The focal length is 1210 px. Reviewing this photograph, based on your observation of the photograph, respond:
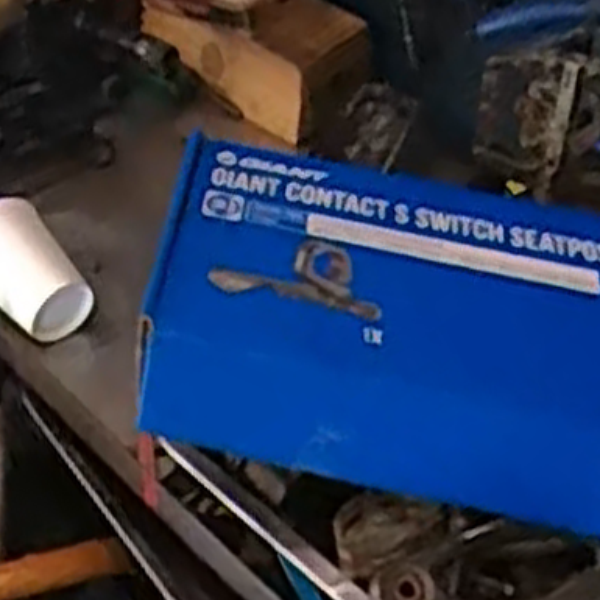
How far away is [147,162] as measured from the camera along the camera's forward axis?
101.0cm

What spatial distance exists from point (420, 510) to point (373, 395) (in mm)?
69

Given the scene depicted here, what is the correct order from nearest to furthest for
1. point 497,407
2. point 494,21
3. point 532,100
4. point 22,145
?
point 497,407, point 532,100, point 494,21, point 22,145

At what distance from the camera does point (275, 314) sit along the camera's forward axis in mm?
581

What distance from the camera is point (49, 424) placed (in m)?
0.814

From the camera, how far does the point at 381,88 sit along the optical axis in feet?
3.340

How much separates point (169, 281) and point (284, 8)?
45.7 cm

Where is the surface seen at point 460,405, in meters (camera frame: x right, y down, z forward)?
(0.074, 0.048, 0.573)

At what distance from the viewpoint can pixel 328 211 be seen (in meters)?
0.638

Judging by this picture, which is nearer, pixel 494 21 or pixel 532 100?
pixel 532 100

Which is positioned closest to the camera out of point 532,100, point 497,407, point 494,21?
point 497,407

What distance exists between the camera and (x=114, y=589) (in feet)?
3.080

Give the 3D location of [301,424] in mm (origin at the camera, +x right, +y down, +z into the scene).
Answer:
(0, 58, 577)

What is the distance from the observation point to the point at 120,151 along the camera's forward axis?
3.300 ft

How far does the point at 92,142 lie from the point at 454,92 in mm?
300

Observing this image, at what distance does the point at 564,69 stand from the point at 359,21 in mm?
319

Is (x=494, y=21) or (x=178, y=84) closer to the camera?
(x=494, y=21)

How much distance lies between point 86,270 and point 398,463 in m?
0.368

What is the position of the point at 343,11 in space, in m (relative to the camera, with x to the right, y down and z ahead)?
(0.037, -0.238, 0.988)

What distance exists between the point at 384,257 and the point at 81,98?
1.431 feet

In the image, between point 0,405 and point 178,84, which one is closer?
point 0,405

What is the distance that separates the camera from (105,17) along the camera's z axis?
0.976 metres

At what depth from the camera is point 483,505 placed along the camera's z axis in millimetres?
588
